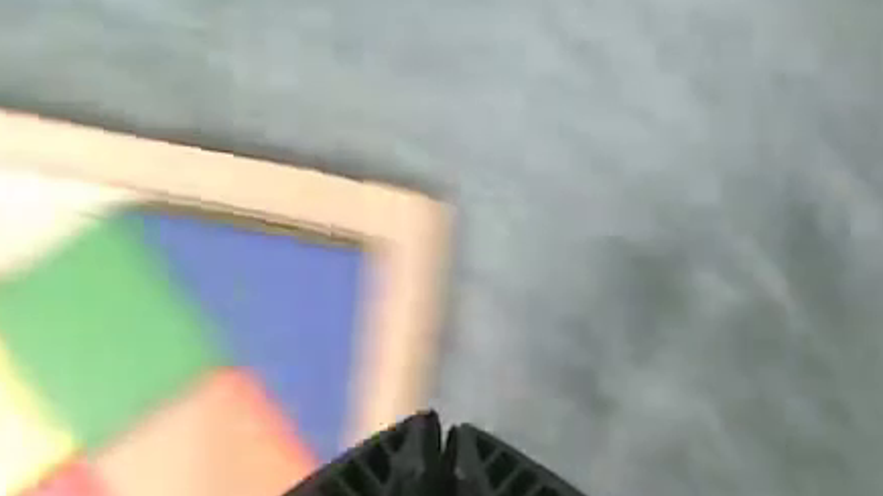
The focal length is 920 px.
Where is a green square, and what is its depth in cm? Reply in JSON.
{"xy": [108, 340], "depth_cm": 18.1}
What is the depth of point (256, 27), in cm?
18.7
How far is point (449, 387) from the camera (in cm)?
19.3
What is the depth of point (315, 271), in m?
0.184
